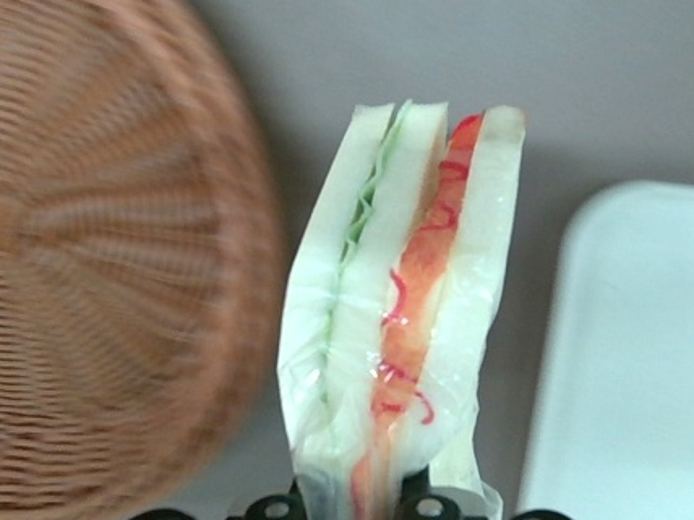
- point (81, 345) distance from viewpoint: 0.326 metres
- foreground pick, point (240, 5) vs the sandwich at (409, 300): the sandwich at (409, 300)
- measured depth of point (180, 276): 0.306 metres
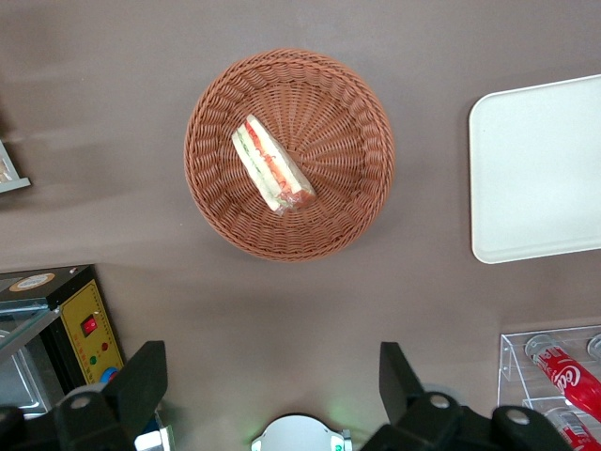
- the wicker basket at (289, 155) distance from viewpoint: 0.493 metres
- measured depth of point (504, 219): 0.577 metres
